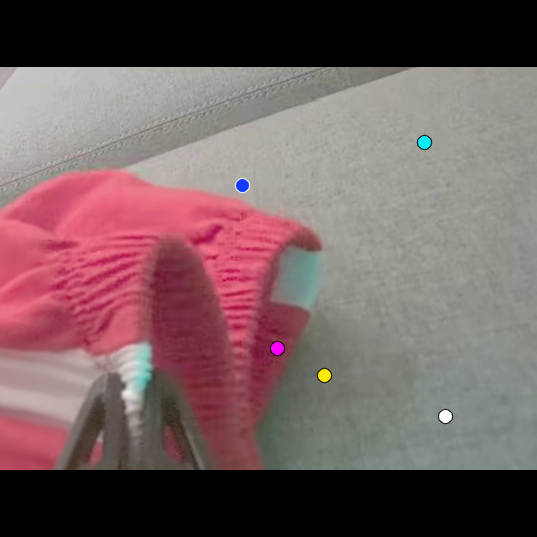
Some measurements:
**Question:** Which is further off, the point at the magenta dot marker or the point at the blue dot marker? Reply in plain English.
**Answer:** Between the point at the magenta dot marker and the point at the blue dot marker, the more distant from the lens is the point at the blue dot marker.

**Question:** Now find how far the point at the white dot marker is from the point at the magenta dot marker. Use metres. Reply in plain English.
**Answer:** Taking depth into account, the point at the magenta dot marker and the point at the white dot marker are 0.04 meters apart.

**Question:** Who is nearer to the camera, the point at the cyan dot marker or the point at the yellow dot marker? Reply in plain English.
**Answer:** Out of the point at the cyan dot marker and the point at the yellow dot marker, closest to the camera is the point at the yellow dot marker.

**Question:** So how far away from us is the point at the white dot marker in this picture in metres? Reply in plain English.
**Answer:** The camera sees the point at the white dot marker at a depth of 0.15 meters.

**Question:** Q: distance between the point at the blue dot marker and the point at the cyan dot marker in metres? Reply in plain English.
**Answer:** The straight-line distance between the point at the blue dot marker and the point at the cyan dot marker is 0.08 meters.

